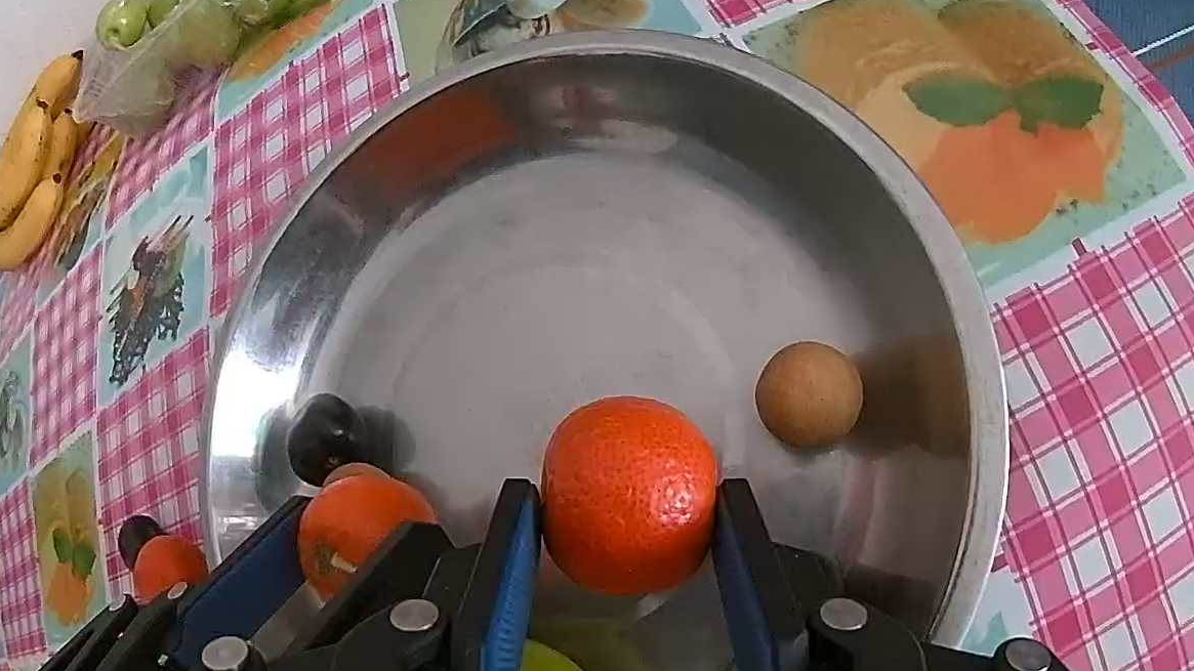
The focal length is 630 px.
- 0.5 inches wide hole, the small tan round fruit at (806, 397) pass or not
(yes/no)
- No.
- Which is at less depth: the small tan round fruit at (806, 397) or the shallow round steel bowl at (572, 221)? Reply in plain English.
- In the depth comparison of the small tan round fruit at (806, 397) and the shallow round steel bowl at (572, 221), the closer one is the small tan round fruit.
